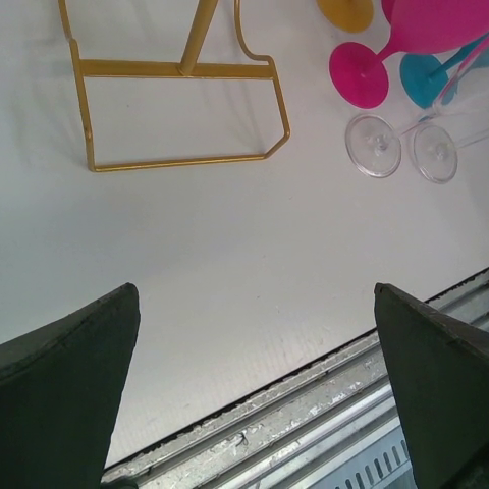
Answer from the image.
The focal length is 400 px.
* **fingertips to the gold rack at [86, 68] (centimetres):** 21
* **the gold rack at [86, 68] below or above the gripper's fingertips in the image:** above
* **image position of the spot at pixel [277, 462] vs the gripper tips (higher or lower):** lower
